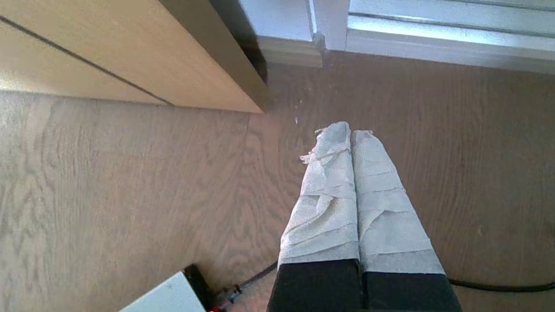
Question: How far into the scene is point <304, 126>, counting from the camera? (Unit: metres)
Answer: about 0.601 m

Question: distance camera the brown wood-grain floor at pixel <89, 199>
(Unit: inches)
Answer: about 24.7 in

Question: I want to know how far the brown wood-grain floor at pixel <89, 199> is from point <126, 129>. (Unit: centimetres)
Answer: about 12.8 cm

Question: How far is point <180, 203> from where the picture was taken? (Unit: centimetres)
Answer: about 61.0 cm

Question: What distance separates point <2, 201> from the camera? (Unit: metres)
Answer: about 0.644 m

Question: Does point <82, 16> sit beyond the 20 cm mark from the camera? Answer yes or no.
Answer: yes

